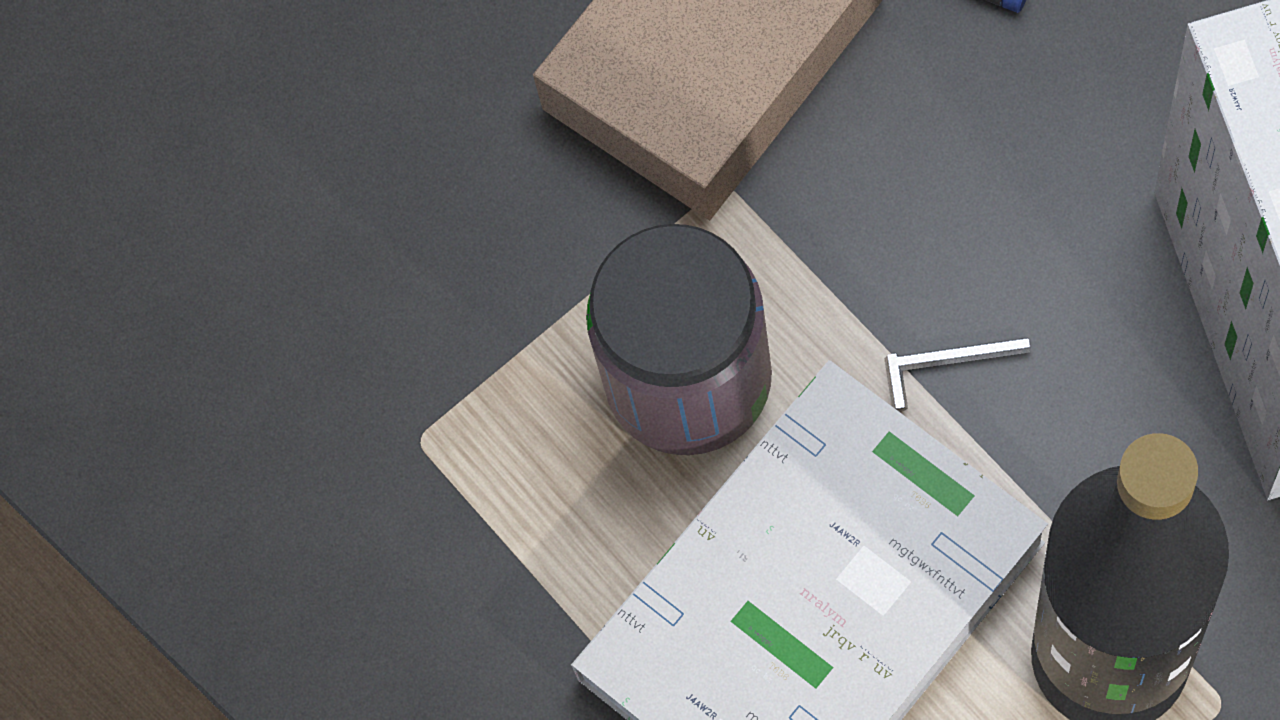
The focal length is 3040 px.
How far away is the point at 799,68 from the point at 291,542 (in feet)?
1.140

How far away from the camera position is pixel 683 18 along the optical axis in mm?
1541

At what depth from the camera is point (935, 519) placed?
1.456 meters

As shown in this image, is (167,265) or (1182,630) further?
(167,265)

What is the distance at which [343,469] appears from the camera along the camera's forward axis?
60.06 inches

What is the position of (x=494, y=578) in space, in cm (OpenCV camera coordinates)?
(-7.2, 10.8, 150.0)

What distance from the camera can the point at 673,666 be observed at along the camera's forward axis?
4.733 feet

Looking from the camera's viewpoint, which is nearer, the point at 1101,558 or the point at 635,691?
the point at 1101,558

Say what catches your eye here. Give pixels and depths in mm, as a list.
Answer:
- bottle (1128, 586): 1251 mm
- book (817, 575): 1451 mm

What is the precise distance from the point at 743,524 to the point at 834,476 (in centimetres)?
5.0

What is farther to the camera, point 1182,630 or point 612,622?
point 612,622

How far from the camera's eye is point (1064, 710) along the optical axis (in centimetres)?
144.4

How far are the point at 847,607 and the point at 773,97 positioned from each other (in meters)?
0.263

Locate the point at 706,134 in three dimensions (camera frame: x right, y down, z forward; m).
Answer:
(0.033, -0.113, 1.519)

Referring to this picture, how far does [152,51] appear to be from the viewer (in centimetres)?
161.1

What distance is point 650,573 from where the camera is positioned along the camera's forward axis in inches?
57.43

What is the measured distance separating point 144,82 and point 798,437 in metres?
0.407

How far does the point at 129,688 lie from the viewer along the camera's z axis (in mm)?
2404
